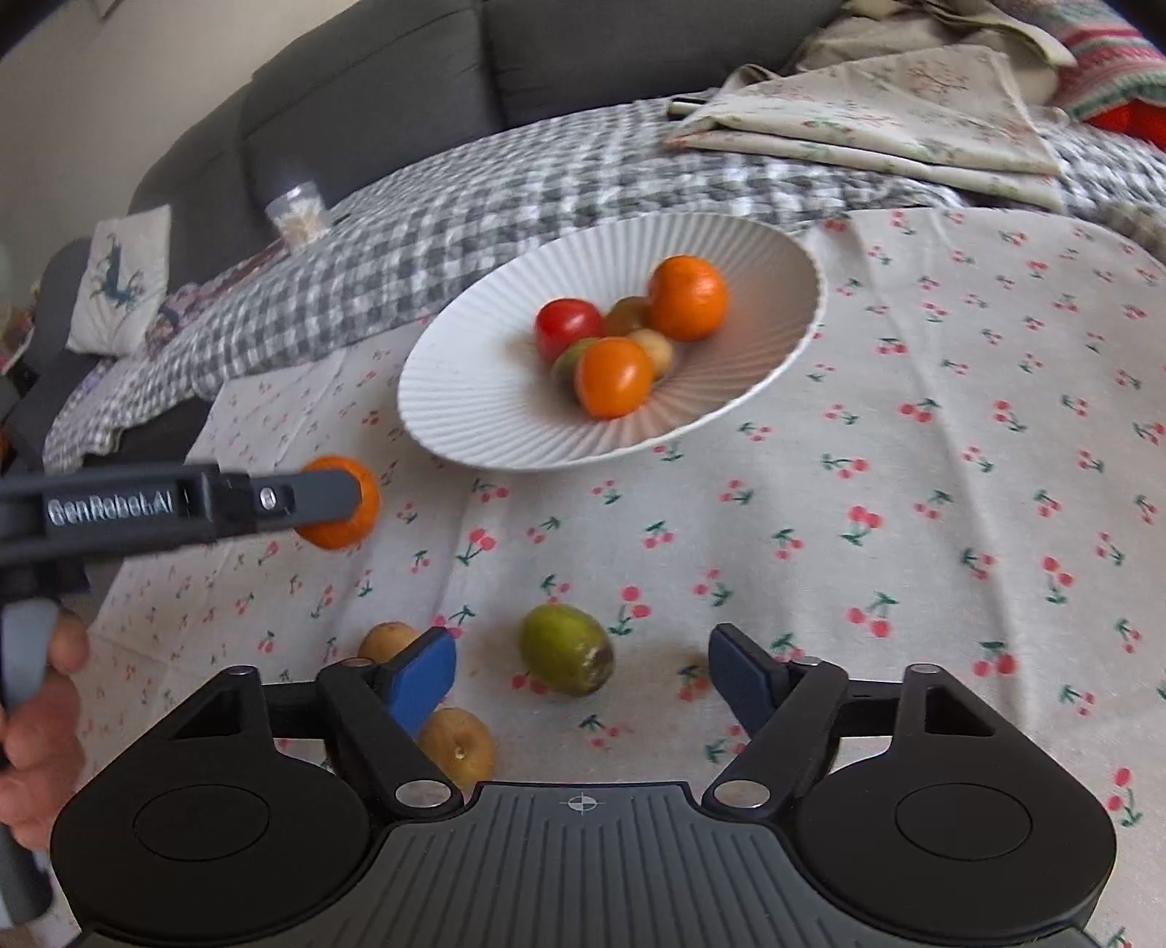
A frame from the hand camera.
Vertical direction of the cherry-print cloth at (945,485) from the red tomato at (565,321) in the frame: down
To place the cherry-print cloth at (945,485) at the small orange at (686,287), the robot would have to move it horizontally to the left in the image.
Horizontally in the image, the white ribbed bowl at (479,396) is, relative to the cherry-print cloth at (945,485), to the left.
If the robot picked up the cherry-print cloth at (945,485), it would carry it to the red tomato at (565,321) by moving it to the left in the frame.
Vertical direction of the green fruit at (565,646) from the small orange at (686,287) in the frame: down
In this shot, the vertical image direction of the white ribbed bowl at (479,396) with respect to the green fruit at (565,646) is up.
